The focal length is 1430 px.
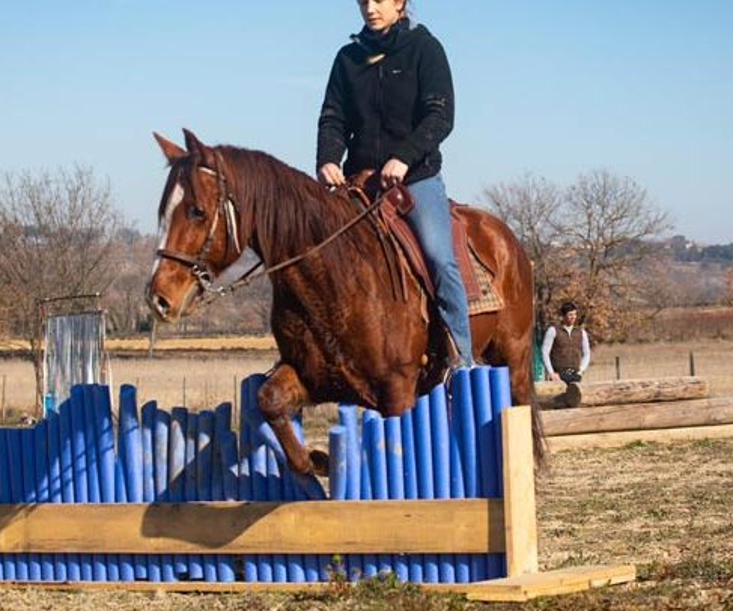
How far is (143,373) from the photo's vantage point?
41.0 m

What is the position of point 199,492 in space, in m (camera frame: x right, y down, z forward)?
(-0.95, 1.07, 8.15)

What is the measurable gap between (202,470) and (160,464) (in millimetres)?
309

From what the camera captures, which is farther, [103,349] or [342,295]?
[103,349]

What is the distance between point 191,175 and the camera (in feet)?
23.9

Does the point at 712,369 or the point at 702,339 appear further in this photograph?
the point at 702,339

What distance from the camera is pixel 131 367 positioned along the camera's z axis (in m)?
43.6

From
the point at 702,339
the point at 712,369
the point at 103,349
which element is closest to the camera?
the point at 103,349

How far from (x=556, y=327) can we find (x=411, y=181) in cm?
1280

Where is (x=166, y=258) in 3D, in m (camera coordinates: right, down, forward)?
(-1.01, -0.24, 7.18)

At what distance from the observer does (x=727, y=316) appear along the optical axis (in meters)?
74.2

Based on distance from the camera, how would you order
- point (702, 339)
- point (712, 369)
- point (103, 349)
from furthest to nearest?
point (702, 339)
point (712, 369)
point (103, 349)

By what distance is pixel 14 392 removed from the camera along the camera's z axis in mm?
38700

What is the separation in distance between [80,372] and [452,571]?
17.6 m

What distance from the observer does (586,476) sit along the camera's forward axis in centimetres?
1488

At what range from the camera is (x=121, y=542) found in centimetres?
827

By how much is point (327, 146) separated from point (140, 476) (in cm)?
225

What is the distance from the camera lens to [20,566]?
862 centimetres

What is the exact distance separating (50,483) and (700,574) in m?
3.83

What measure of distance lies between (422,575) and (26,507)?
2567mm

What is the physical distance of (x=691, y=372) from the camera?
31416 millimetres

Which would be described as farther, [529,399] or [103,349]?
[103,349]

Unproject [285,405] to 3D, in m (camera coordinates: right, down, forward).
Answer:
(-0.43, 0.53, 7.62)
